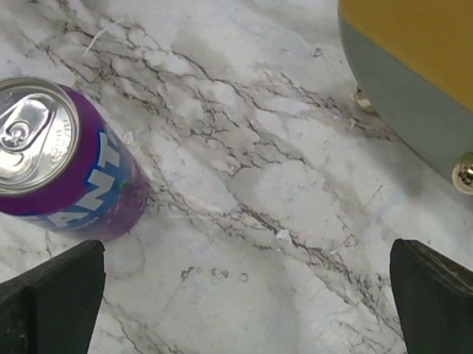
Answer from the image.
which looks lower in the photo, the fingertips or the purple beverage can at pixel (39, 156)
In the photo, the fingertips appear lower than the purple beverage can at pixel (39, 156).

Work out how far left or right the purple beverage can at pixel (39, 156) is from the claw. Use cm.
The TCP must translate sideways to align with the purple beverage can at pixel (39, 156), by 9.0 cm left.

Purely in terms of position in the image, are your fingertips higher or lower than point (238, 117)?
The fingertips are lower in the image.

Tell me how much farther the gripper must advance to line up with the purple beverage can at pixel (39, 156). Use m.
The approach depth from the fingertips to the purple beverage can at pixel (39, 156) is about 0.061 m.

